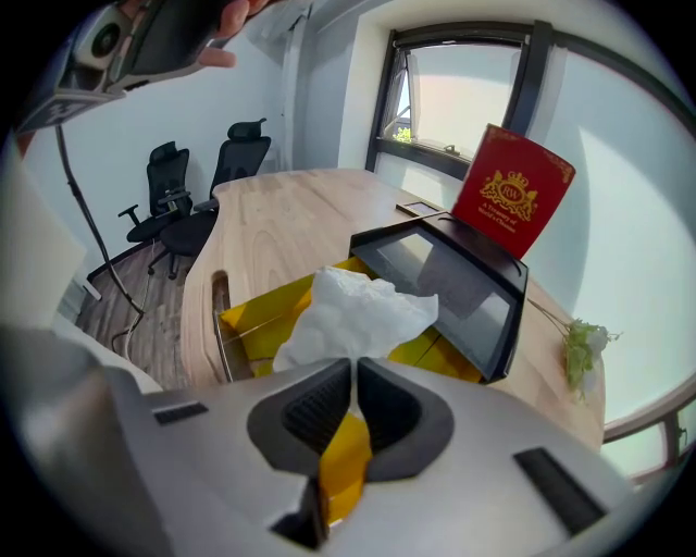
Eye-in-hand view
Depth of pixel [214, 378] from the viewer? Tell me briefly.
Close to 12.8 cm.
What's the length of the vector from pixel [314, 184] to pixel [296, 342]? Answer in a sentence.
I'd say 59.8 cm.
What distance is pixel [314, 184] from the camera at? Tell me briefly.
Somewhere near 55.9 cm.
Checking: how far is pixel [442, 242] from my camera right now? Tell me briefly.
Somewhere near 24.0 cm.
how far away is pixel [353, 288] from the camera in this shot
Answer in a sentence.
Pixel [353, 288] sits about 12.4 cm away.
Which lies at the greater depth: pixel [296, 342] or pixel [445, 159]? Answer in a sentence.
Pixel [445, 159] is the farther one.
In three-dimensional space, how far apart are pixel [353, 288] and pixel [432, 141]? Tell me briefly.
Around 143.4 cm.
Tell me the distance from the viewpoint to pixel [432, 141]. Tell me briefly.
Estimated at 94.2 cm.
